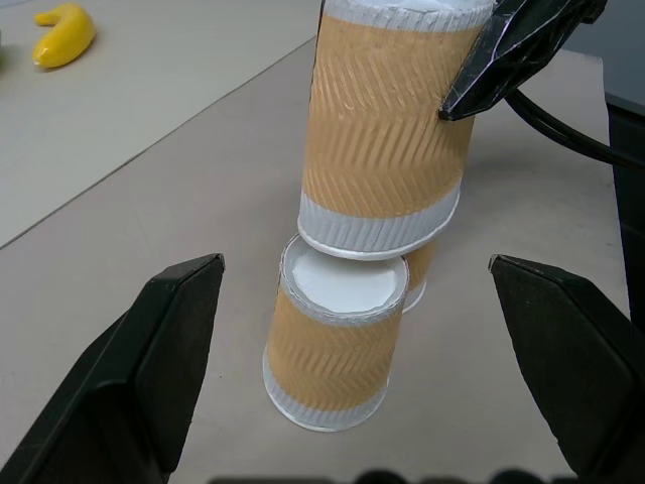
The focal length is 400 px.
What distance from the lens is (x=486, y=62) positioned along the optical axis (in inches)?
4.47

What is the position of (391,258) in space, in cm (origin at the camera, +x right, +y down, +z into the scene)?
(2.9, 0.6, 16.9)

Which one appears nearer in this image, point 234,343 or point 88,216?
point 234,343

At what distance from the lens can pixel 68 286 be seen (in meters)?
0.241

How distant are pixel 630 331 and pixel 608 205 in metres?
0.341

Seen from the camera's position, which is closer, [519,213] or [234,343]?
[234,343]

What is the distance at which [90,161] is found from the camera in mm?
328

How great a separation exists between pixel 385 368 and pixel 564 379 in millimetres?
121

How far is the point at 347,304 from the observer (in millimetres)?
156

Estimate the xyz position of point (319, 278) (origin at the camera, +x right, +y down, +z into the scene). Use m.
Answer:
(-0.001, 0.014, 0.163)

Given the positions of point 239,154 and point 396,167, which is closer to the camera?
point 396,167

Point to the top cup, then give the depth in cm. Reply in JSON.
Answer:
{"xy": [387, 131], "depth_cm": 12.6}

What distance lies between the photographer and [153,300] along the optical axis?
71 millimetres

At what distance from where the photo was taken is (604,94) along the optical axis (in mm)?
494

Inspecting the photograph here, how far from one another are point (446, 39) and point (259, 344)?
0.573ft

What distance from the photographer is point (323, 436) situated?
0.630 feet

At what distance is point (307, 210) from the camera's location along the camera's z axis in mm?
158

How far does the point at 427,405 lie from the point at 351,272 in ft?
0.302
